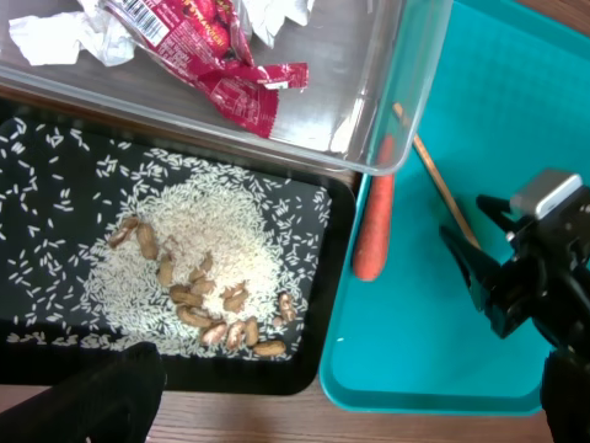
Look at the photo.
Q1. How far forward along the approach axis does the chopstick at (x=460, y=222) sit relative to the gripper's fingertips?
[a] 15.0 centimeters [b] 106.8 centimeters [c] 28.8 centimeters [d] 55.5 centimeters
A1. [c]

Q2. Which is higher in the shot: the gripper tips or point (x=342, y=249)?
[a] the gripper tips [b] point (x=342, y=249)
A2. [b]

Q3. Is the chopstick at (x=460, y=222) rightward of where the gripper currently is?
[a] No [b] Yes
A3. [b]

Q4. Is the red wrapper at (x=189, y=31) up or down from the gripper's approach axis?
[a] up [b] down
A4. [a]

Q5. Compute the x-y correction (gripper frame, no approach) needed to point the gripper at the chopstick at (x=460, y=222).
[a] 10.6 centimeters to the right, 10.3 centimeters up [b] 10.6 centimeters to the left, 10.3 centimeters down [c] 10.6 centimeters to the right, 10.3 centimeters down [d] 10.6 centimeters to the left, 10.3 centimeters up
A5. [c]

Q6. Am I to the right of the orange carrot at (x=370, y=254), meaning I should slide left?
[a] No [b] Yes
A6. [a]

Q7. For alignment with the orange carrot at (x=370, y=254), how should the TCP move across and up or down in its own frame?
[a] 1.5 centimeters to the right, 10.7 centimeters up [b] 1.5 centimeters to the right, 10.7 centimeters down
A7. [b]

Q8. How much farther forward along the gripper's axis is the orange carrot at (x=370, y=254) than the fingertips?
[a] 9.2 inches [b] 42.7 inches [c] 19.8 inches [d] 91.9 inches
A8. [a]

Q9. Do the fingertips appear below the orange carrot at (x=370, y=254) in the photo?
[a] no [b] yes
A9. [b]

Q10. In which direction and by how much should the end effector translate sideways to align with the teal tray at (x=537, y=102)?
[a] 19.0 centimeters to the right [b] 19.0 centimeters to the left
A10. [a]

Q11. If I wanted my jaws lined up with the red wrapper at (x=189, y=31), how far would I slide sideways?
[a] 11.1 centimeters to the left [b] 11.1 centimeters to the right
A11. [a]

